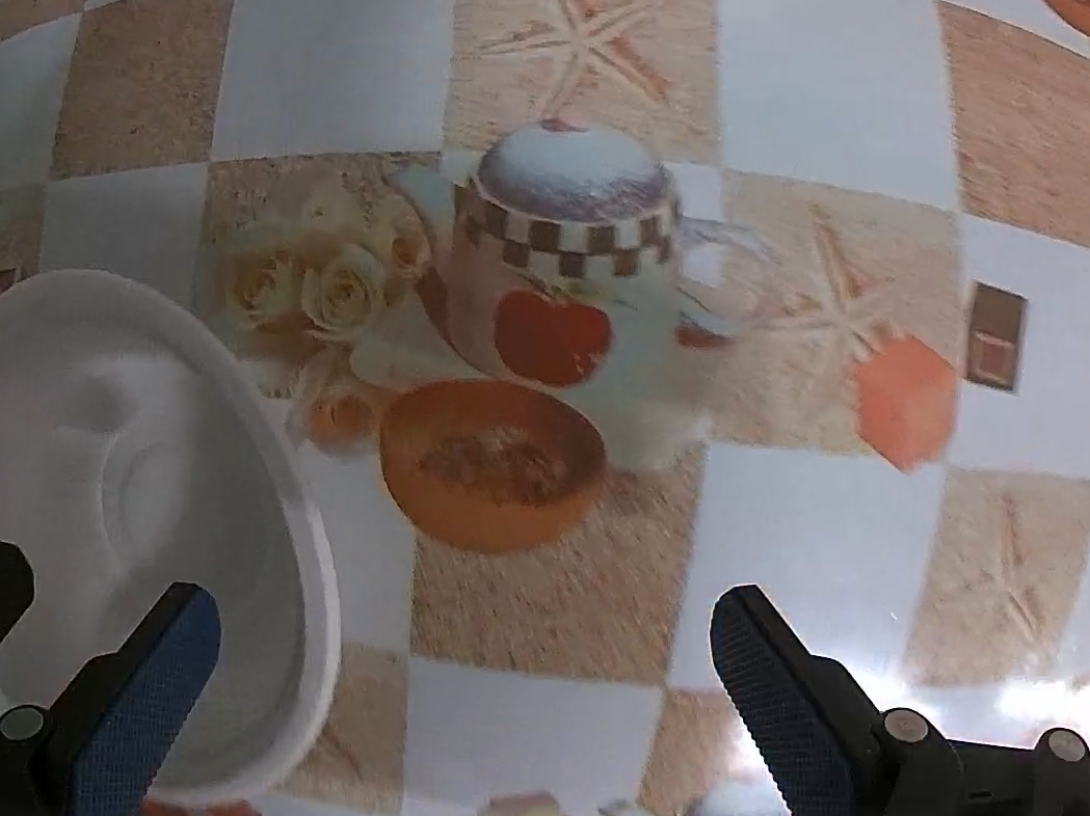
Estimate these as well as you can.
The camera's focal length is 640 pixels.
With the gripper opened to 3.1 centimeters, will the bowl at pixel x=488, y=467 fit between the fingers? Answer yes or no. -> No.
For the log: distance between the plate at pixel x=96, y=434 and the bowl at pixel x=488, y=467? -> Straight line: 11.5 centimeters.
